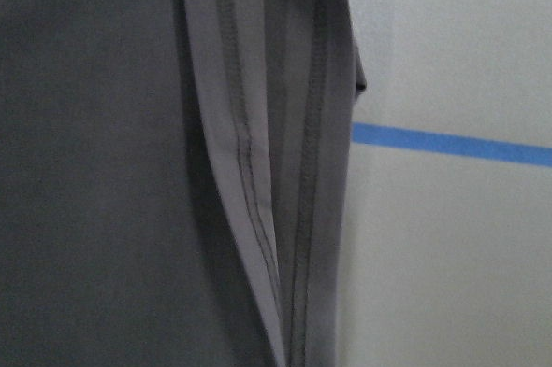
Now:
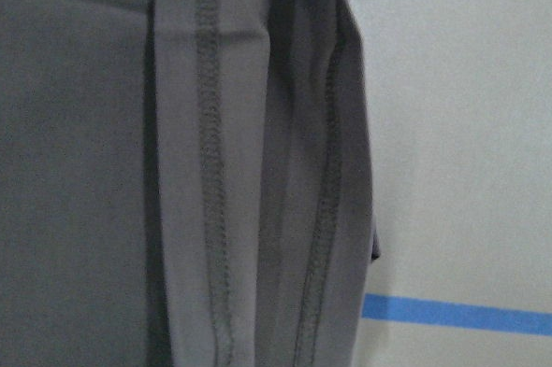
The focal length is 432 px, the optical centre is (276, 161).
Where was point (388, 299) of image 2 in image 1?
[379, 128]
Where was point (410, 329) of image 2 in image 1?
[398, 152]
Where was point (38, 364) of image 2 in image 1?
[106, 164]
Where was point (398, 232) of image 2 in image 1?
[382, 75]
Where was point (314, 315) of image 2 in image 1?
[316, 132]
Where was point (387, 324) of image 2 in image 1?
[379, 148]
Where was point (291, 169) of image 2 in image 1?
[289, 19]
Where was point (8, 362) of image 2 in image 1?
[84, 162]
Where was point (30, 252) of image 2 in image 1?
[95, 82]
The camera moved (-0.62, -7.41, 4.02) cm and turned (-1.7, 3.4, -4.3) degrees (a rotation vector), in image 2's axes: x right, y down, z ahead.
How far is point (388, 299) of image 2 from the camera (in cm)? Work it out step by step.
Same point in image 1: (379, 128)
Lens distortion: small
Without the rotation = (379, 128) rotated by (1.7, -3.4, 4.3) degrees = (355, 122)
Parallax in y = 122 − 299 = -177 px
Pixels from centre = 122 − 161 = -39 px
Depth = (focal length × move down − pixels from centre × move ahead) ÷ parallax = (432 × (-7.41) − (-39) × 4.02) ÷ (-177) = (-3201.12 − (-156.78)) ÷ (-177) = -3044.34 ÷ (-177) = 17.2 cm
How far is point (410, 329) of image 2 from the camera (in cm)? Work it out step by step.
Same point in image 1: (398, 152)
Lens distortion: small
Without the rotation = (398, 152) rotated by (1.7, -3.4, 4.3) degrees = (372, 147)
Parallax in y = 147 − 329 = -182 px
Pixels from centre = 147 − 161 = -14 px
Depth = (focal length × move down − pixels from centre × move ahead) ÷ parallax = (432 × (-7.41) − (-14) × 4.02) ÷ (-182) = (-3201.12 − (-56.28)) ÷ (-182) = -3144.84 ÷ (-182) = 17.3 cm
